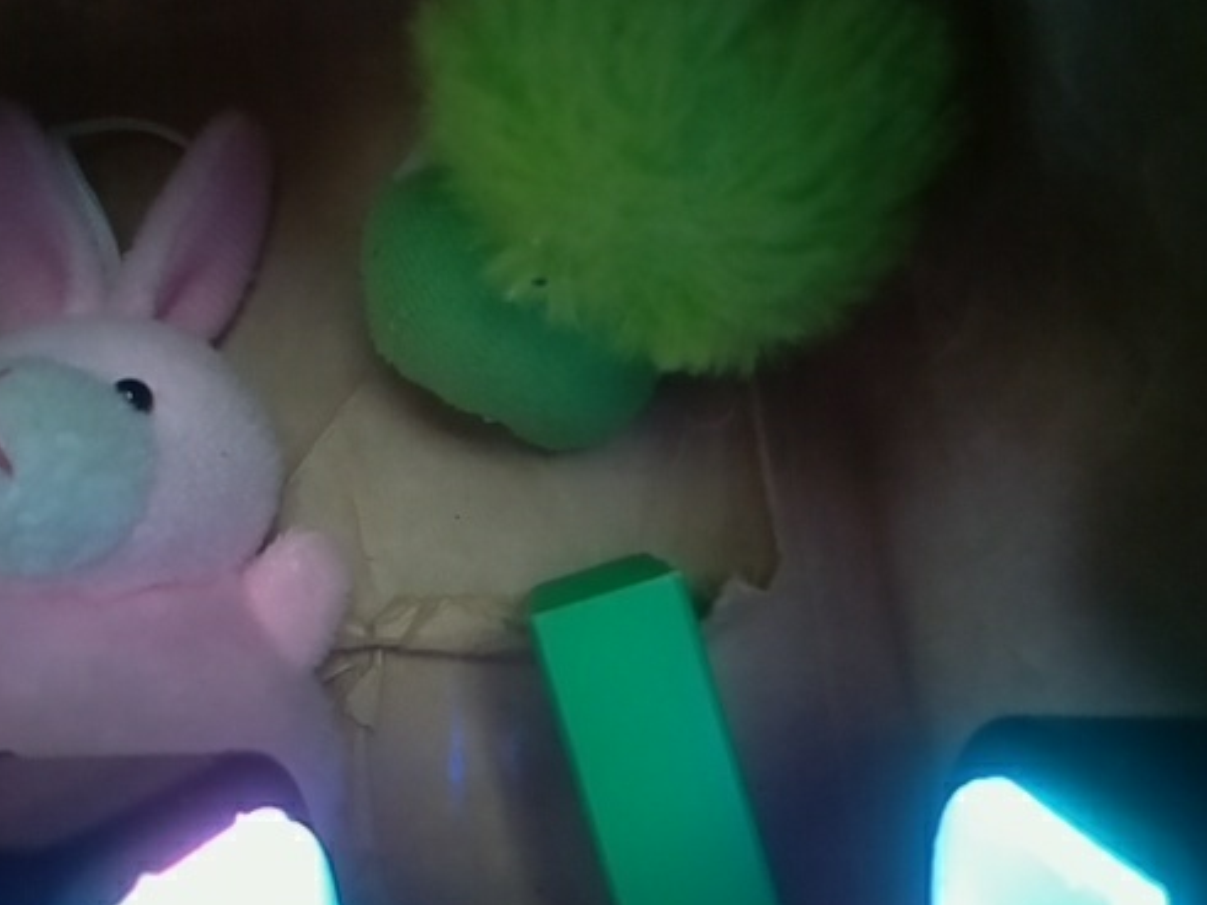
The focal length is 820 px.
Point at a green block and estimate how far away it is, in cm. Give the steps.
Position in the image: (615, 628)
Edge pixels: (602, 862), (751, 818)
Size in the image = √((751 − 602)² + (862 − 818)²) = 155 px
Real size ≈ 1.5 cm
Depth = focal length × real size ÷ size in the image = 820 × 1.5 ÷ 155 = 7.9 cm
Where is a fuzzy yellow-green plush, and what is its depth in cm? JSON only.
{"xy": [691, 119], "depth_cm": 6.6}
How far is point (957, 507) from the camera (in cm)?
10.6
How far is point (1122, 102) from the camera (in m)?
0.07
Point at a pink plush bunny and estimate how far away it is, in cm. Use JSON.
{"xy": [129, 598], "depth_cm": 8.2}
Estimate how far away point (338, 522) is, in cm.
11.2
